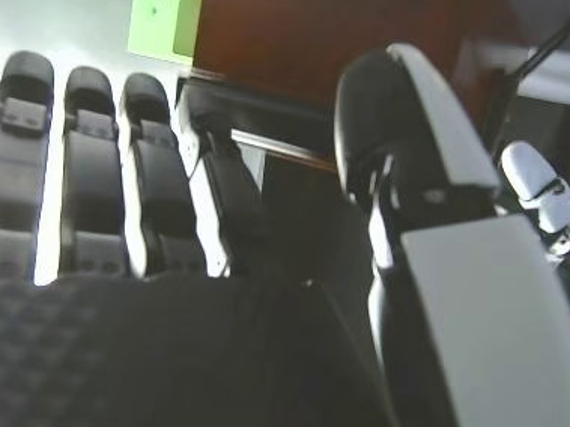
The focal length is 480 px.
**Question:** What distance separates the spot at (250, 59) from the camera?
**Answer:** 21.8 cm

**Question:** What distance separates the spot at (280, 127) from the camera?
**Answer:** 20.1 cm

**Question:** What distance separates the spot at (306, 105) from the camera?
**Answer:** 19.8 cm

